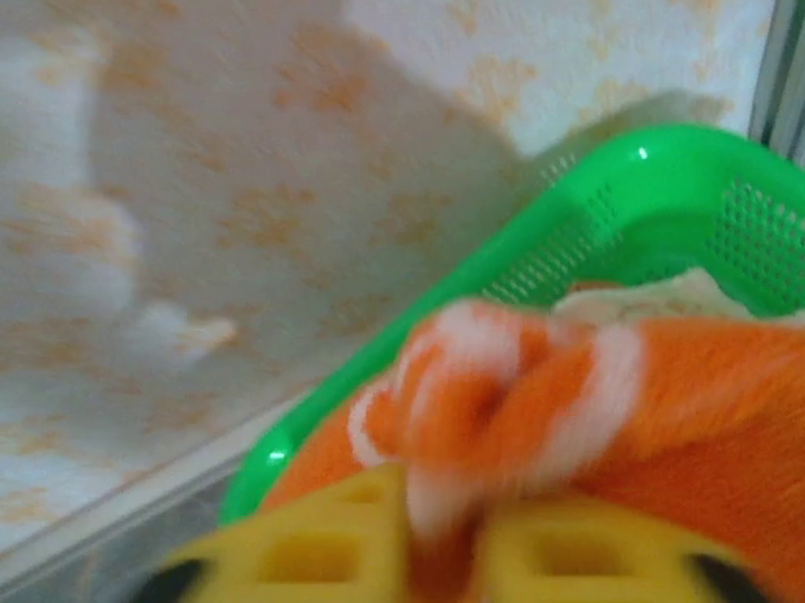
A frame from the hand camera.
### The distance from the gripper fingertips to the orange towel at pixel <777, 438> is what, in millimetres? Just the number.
48

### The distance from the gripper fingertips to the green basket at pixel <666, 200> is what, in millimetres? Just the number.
346

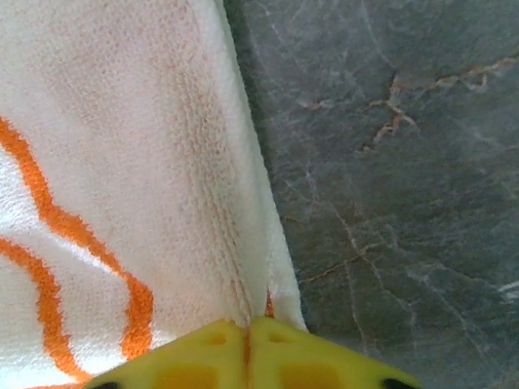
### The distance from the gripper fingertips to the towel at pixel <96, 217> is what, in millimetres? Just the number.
47

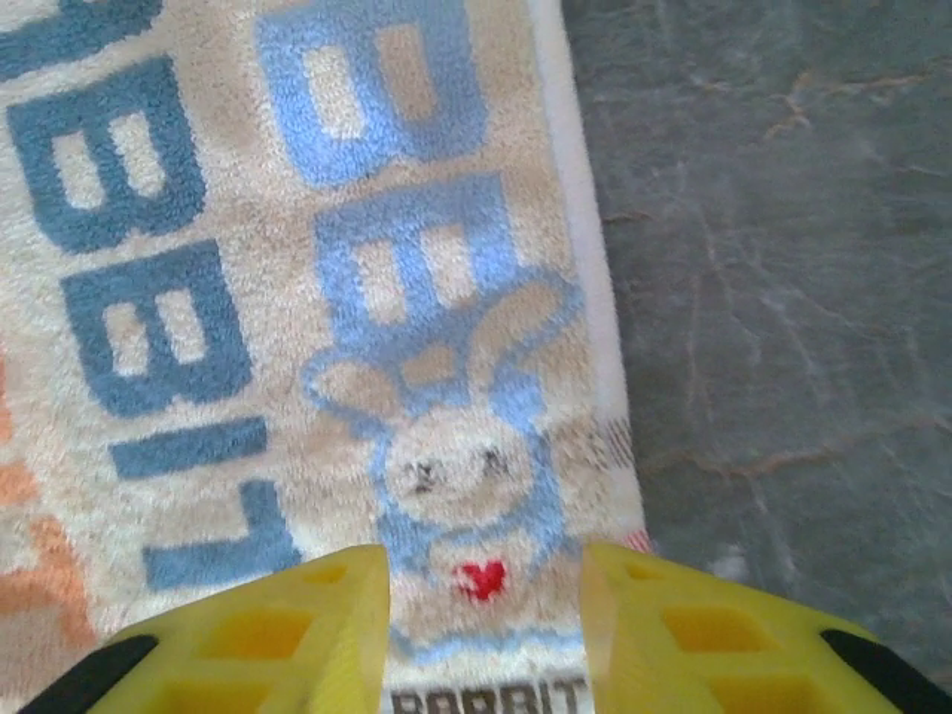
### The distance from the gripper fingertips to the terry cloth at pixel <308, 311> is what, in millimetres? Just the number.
66

